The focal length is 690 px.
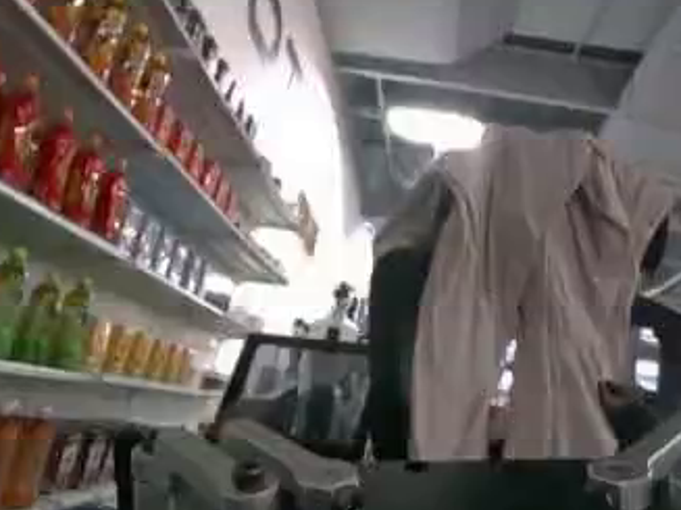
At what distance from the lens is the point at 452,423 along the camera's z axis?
78.2 cm

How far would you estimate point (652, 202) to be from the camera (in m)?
0.862

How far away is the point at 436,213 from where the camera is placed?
0.853 m

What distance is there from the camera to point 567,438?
2.581ft

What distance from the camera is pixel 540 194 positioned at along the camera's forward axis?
85.3cm

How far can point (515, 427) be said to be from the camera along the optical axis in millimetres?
803

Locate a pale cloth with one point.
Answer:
(530, 286)

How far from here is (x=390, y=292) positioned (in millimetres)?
836

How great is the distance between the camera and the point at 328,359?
6.474 feet
